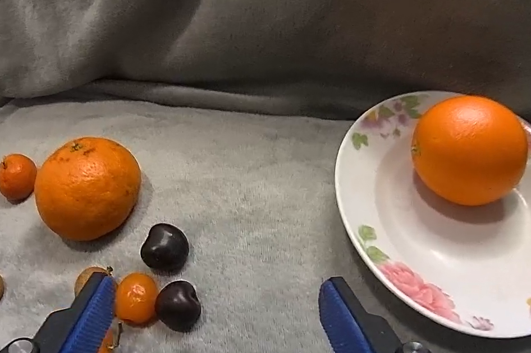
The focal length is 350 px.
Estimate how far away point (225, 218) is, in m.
0.215
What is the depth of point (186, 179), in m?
0.244
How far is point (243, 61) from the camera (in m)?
0.255
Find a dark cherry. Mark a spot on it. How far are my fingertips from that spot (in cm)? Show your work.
Where the fingertips would meet: pixel (217, 286), depth ≈ 12.9 cm
Dark cherry: pixel (178, 305), depth ≈ 16.6 cm
Ahead = object depth - fingertip depth = 16.6 - 12.9 = 3.7 cm
Right of the fingertips ≈ -1.9 cm
Down from the fingertips ≈ 2.0 cm
Straight-line distance = √(ahead² + right² + down²) = √(3.7² + (-1.9)² + 2.0²) = 4.6 cm
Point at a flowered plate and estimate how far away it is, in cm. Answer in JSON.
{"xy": [436, 286], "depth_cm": 14.1}
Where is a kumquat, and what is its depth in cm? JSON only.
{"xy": [136, 298], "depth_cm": 17.3}
